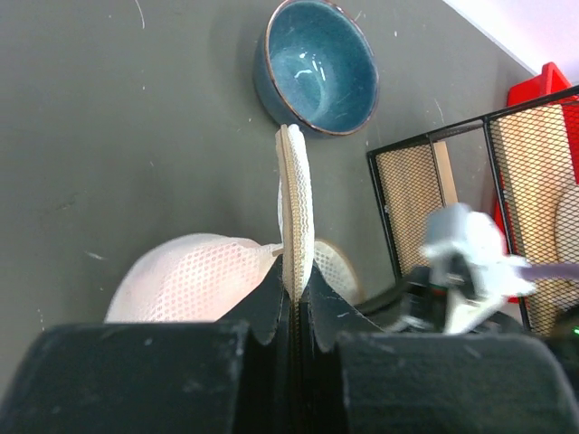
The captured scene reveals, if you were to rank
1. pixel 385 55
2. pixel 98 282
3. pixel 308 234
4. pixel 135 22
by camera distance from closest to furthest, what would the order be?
pixel 308 234 < pixel 98 282 < pixel 135 22 < pixel 385 55

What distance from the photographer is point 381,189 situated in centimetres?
45.5

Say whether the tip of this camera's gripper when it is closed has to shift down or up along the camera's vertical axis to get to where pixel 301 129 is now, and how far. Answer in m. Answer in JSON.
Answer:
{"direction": "up", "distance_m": 0.105}

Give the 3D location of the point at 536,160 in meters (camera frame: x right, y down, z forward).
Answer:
(0.246, -0.058, 0.354)

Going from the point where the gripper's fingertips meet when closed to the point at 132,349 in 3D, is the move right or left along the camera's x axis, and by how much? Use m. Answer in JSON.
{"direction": "left", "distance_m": 0.016}

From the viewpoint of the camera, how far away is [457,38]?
608 mm

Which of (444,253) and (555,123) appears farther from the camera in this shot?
(555,123)

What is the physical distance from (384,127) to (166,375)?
491 mm

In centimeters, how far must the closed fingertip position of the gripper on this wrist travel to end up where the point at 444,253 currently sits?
10.0

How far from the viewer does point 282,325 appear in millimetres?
78

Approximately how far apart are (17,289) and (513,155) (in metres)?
0.429

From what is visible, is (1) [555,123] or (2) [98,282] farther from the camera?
(1) [555,123]

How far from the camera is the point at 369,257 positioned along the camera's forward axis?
0.447m

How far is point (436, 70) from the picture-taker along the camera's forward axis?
0.564 metres

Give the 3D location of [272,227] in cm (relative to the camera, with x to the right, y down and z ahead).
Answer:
(-2.2, 1.0, 37.3)

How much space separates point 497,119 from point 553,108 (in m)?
0.124

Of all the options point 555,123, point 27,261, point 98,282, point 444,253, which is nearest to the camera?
point 444,253

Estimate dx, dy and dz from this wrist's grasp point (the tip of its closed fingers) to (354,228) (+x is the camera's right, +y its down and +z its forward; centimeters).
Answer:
(7.3, -0.6, 28.7)

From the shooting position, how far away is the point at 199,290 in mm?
228

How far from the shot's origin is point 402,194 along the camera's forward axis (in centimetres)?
42.7

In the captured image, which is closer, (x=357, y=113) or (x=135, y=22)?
(x=135, y=22)

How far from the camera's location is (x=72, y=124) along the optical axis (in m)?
0.282

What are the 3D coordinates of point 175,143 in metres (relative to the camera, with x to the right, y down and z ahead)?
(-0.109, -0.069, 0.325)

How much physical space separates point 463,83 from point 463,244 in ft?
1.707

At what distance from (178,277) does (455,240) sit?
0.557 feet

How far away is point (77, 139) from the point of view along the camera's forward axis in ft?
0.926

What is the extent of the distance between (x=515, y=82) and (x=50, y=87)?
0.796 metres
